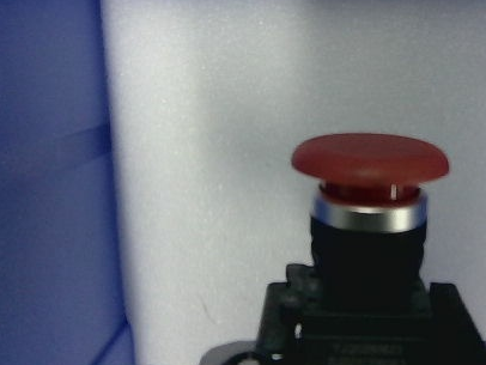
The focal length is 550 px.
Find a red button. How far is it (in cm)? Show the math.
Position in the image: (362, 168)
Opposite edges: (292, 164), (446, 173)
Span in pixels = √((446 − 292)² + (173 − 164)²) = 154 px
Physical span ≈ 4.0 cm
Depth = focal length × physical span ÷ span in pixels = 550 × 4.0 ÷ 154 = 14.3 cm
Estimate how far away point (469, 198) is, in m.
0.228
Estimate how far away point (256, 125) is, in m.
0.221
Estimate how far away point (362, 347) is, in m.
0.131
